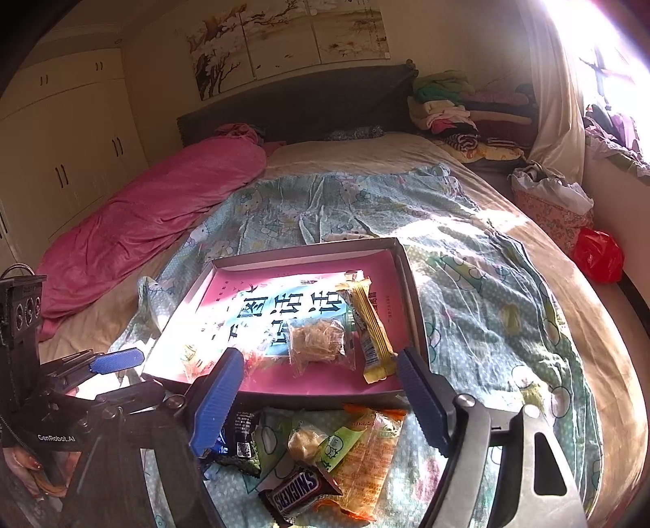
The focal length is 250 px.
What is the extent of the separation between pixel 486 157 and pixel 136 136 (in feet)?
10.79

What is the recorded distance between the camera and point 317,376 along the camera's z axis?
0.748 ft

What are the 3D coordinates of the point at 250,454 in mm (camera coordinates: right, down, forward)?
(-60, 142, 167)

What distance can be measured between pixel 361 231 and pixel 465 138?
131.1cm

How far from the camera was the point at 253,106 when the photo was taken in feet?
5.56

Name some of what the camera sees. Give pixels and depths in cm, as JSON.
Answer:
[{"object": "bedspread", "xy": [488, 284], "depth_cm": 25.7}, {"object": "yellow bar", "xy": [368, 325], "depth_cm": 22.3}, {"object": "orange packet", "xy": [366, 447], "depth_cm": 15.4}, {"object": "shallow box", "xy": [402, 260], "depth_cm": 31.4}]

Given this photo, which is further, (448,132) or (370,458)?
(448,132)

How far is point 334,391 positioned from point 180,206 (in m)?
0.73

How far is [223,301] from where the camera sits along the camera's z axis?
0.35 metres

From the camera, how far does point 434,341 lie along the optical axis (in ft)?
0.76

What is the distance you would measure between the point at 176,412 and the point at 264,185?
69.0cm

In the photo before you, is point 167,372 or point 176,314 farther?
point 176,314

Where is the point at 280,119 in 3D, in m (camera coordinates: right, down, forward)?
(-0.345, -1.367, 1.724)

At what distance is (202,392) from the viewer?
8.0 centimetres

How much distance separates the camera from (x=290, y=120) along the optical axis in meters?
1.72

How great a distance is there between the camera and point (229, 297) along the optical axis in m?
0.35

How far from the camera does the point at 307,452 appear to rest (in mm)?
157
